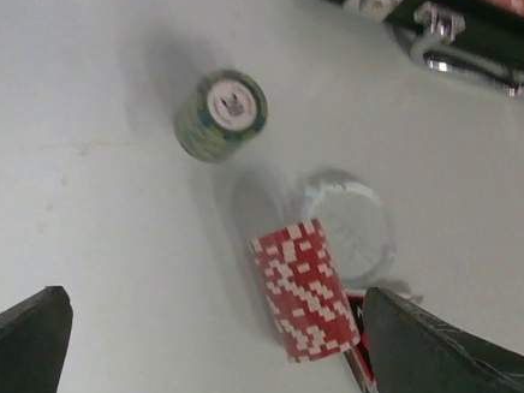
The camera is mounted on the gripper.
| the briefcase left/right of gripper | Right. |
| the briefcase z distance from camera | 32.7cm. |
